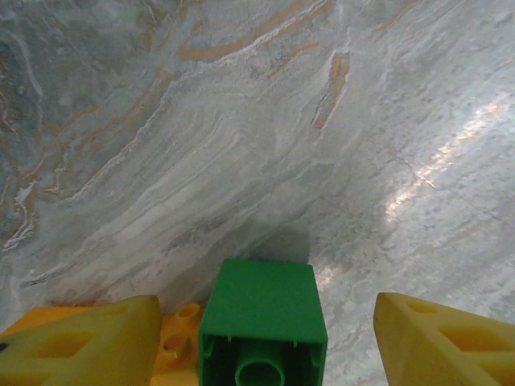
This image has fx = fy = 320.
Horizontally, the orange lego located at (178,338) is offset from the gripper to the left.
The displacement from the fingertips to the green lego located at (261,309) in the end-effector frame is 0.0 in left, 0.2 in up and 0.2 in back.
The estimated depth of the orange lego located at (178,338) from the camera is 4.1 in.
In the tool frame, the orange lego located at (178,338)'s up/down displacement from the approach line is 0.6 in down.
